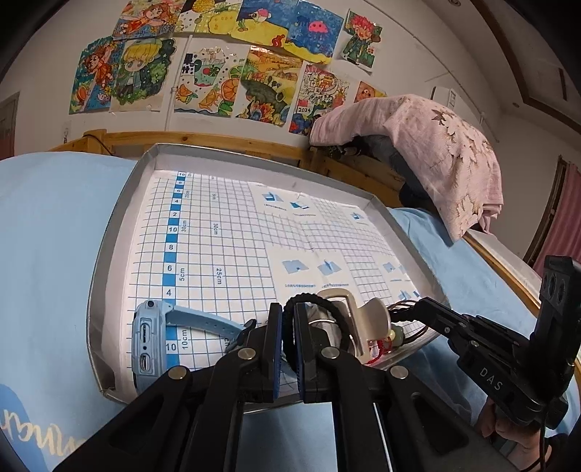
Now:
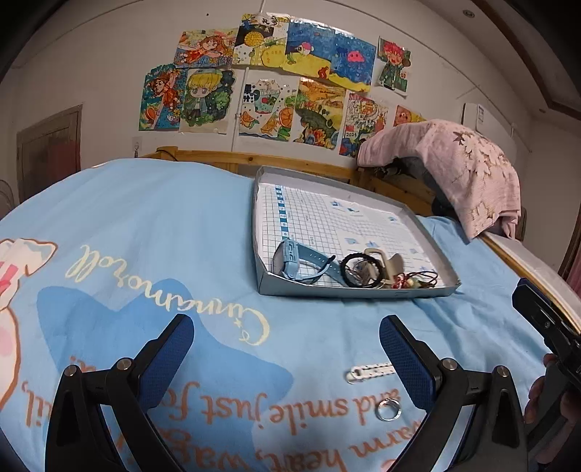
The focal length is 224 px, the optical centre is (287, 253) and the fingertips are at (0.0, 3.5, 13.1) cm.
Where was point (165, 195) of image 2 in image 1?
out of view
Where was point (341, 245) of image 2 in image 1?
[275, 279]
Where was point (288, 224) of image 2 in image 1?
[179, 246]
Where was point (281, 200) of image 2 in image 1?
[178, 198]
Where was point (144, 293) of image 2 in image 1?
out of view
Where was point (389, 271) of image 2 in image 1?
[361, 331]
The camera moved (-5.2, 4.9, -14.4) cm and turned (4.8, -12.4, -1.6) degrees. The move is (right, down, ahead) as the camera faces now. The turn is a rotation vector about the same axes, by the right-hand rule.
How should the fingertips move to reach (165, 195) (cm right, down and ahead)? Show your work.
Match in image 1: out of view, so can't triangulate
Depth by eye ~ 24.1 cm
Right of the camera ~ -15.0 cm
Down from the camera ~ -7.2 cm
Offset = (right, down, depth) - fingertips = (-15.0, -7.2, 24.1) - (0.0, 3.5, 13.1) = (-15.0, -10.7, 11.0) cm
Between the fingers? no
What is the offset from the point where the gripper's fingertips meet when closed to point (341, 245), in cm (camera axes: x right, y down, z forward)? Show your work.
Match in image 1: (275, 279)
Lens distortion: small
Without the rotation = (275, 279) rotated by (-4.8, 12.4, 1.6) degrees = (323, 299)
Parallax in y = 299 - 245 = 54 px
Pixels from centre = 299 - 253 = 46 px
Depth = (focal length * move down - pixels from centre * move ahead) / parallax = (224 * 4.9 - 46 * (-14.4)) / 54 = (1097.6 - (-662.4)) / 54 = 1760 / 54 = 32.6 cm
Right of the camera ~ 8.1 cm
Down from the camera ~ -1.1 cm
Offset = (right, down, depth) - fingertips = (8.1, -1.1, 32.6) - (0.0, 3.5, 13.1) = (8.1, -4.6, 19.5) cm
Between the fingers? no
